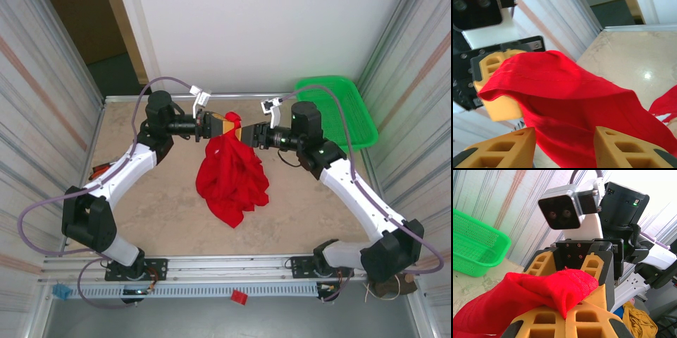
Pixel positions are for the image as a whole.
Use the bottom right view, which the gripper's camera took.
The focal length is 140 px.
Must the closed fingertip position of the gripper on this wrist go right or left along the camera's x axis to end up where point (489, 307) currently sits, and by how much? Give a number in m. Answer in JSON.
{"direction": "left", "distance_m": 0.048}

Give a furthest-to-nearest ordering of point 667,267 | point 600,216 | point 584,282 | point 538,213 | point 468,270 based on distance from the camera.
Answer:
point 538,213 > point 468,270 > point 667,267 > point 600,216 > point 584,282

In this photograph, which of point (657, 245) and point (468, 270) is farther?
point (468, 270)

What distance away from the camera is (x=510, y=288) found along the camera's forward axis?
3.04 inches

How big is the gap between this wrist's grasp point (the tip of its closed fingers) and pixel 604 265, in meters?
0.05

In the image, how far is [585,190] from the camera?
0.13 m

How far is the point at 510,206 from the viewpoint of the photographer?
25.17 inches

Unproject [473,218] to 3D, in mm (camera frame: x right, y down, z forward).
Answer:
(-395, -152, 594)

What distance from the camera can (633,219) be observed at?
224 mm

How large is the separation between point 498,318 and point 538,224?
626 millimetres

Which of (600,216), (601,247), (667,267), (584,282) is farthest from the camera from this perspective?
(667,267)

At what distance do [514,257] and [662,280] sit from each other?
667 mm

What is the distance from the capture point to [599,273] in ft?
0.36

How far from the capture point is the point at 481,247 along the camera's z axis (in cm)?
62.9

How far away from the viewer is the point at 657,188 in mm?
614

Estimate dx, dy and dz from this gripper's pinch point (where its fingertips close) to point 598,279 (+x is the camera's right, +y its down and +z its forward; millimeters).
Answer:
(26, -14, 12)

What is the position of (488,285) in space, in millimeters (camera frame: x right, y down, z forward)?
(-275, 118, 498)

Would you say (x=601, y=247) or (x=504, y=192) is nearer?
(x=601, y=247)

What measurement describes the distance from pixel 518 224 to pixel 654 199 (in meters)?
0.66

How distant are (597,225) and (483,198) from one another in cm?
65.7

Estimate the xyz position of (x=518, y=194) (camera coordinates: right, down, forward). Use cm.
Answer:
(-20.5, -26.8, 61.8)

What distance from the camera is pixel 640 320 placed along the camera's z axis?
728 millimetres

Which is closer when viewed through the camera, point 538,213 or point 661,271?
point 661,271

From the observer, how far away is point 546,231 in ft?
2.28

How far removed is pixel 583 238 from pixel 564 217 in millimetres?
44

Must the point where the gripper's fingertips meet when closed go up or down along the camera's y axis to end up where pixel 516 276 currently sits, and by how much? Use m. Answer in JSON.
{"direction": "up", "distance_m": 0.020}

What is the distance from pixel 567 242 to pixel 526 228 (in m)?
0.56
